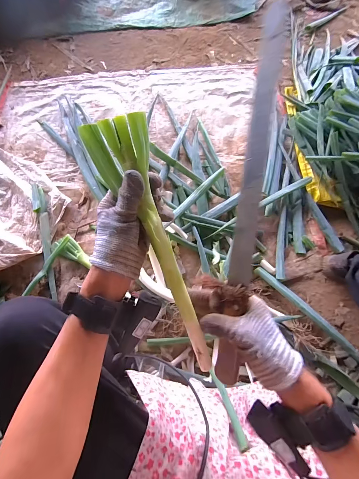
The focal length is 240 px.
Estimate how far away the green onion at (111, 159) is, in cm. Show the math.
Edges: (134, 111), (204, 372)
Physical span: about 32.6 cm
Span in the image = sqrt((204 - 134)^2 + (372 - 111)^2) = 270 px
Distance = focal length * physical span / span in the image = 240 * 32.6 / 270 = 29.0 cm
